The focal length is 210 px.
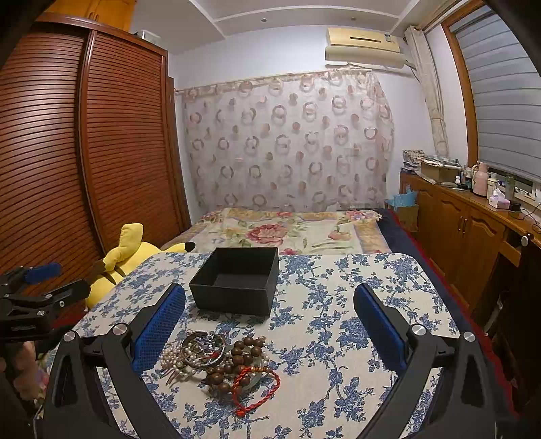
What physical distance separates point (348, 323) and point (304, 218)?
48.20 inches

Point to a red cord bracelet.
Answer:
(257, 388)

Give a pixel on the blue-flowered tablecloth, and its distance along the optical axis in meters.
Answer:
(338, 338), 0.249 meters

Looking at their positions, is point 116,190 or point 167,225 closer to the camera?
point 116,190

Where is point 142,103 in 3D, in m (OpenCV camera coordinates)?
(-0.788, -0.773, 0.941)

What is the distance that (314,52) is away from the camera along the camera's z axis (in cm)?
159.9

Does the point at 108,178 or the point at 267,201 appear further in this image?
the point at 267,201

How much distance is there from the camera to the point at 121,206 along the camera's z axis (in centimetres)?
89.0

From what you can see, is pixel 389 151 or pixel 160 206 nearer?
pixel 160 206

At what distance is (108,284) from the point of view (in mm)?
529

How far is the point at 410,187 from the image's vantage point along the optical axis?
1715mm

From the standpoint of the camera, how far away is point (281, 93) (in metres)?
1.85

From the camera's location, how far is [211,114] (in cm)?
201.8

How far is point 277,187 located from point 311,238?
115.9cm

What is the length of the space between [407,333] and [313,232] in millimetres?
1227

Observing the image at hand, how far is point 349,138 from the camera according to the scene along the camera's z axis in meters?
1.90

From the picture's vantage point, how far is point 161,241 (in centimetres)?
124.1

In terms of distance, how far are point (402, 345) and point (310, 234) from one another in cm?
119.9

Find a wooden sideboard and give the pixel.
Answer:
(473, 230)

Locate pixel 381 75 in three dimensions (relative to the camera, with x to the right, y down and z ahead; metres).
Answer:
(1.215, -1.650, 1.556)
